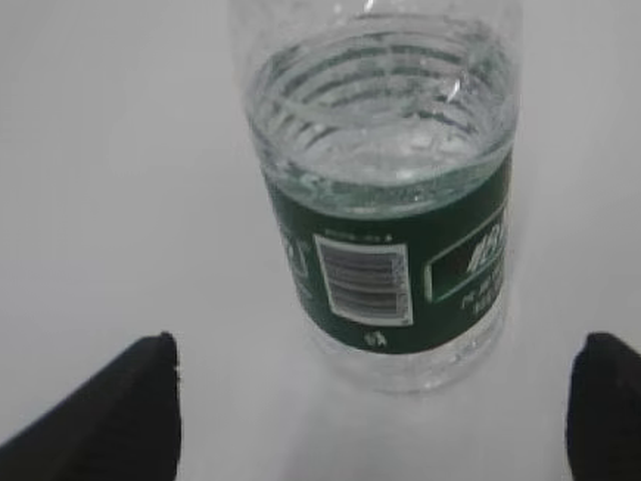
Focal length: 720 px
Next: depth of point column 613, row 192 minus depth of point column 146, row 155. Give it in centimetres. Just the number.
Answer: -4.9
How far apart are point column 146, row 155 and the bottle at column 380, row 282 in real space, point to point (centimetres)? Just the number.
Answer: 16.0
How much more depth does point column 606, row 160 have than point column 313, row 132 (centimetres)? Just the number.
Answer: 11.2
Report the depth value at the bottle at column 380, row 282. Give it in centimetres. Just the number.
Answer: 16.6
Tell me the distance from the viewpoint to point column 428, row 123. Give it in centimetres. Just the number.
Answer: 14.1
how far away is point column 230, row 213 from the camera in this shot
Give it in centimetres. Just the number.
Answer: 26.8
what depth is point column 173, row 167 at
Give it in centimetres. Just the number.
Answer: 28.8
